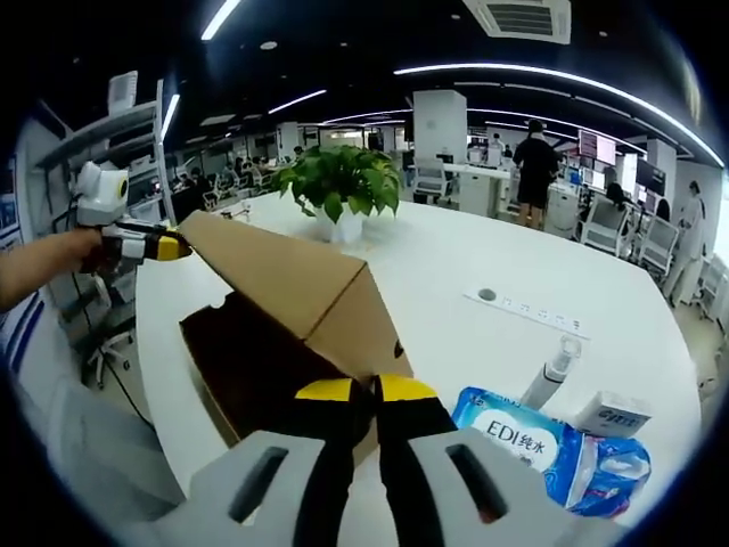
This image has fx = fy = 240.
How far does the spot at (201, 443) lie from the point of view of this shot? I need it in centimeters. 18.9 centimeters, roughly.
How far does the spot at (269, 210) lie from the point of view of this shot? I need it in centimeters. 117.9 centimeters, roughly.
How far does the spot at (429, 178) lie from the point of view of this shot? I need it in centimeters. 307.0 centimeters, roughly.
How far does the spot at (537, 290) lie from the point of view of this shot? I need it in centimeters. 44.5 centimeters, roughly.
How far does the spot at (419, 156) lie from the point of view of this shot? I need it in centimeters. 511.4 centimeters, roughly.
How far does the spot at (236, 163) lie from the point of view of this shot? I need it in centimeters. 543.3 centimeters, roughly.
